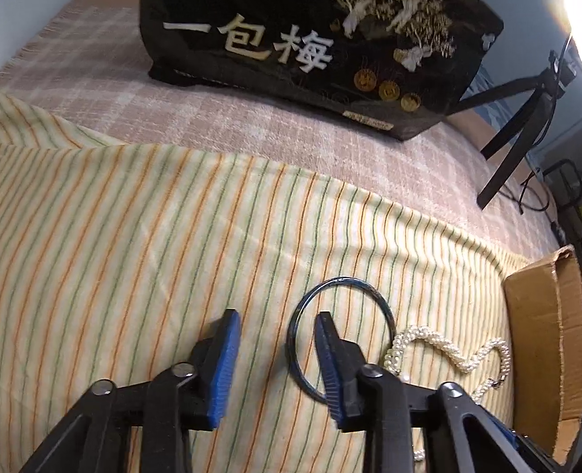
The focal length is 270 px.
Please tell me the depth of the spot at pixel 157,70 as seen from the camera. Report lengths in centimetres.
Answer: 16 centimetres
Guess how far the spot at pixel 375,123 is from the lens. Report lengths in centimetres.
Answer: 20 centimetres
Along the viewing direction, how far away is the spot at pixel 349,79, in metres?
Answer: 0.17 metres
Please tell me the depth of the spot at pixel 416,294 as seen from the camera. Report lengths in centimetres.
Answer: 17 centimetres
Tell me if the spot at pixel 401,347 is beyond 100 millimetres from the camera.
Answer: yes
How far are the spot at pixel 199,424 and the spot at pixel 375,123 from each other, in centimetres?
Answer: 22 centimetres
